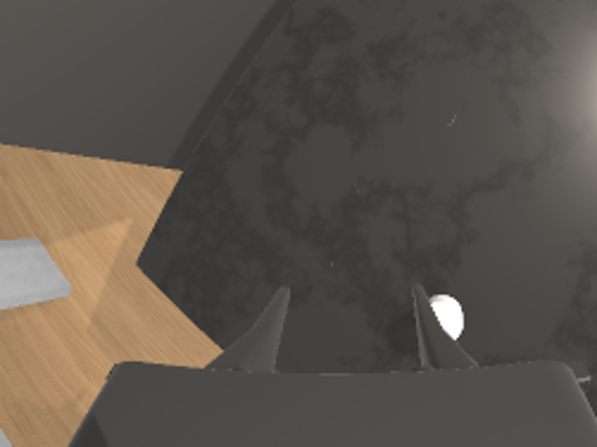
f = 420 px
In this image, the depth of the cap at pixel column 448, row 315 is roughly 276 mm.
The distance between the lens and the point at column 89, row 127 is 550 mm.
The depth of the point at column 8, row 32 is 353 mm.
